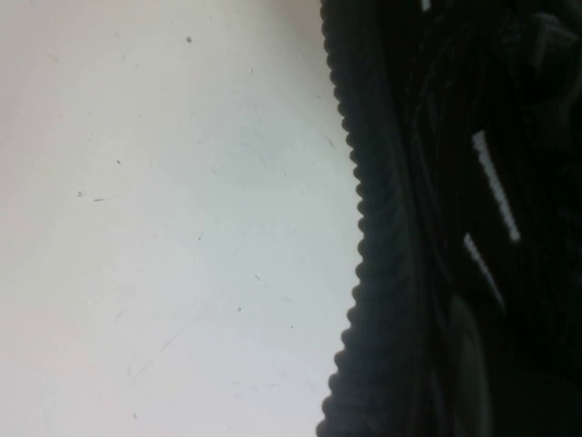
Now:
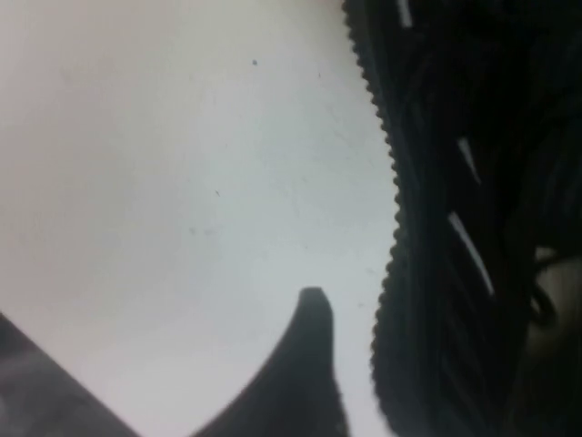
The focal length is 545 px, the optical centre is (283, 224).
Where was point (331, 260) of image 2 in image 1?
[218, 254]
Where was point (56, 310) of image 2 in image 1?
out of view
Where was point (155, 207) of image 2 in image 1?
[40, 151]
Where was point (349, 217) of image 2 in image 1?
[247, 214]
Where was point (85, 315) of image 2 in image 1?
out of view
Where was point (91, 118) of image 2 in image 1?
out of view
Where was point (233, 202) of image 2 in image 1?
[129, 169]
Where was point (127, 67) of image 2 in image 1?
out of view
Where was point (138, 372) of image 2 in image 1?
out of view
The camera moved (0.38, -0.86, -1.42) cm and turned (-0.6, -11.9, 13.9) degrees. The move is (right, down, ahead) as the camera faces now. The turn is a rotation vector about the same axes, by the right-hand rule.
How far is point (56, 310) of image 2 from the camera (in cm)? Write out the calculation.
Same point in image 1: out of view, so can't triangulate
Depth ≈ 37.7 cm
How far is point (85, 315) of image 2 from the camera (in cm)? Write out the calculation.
Same point in image 1: out of view, so can't triangulate
Depth ≈ 37.6 cm
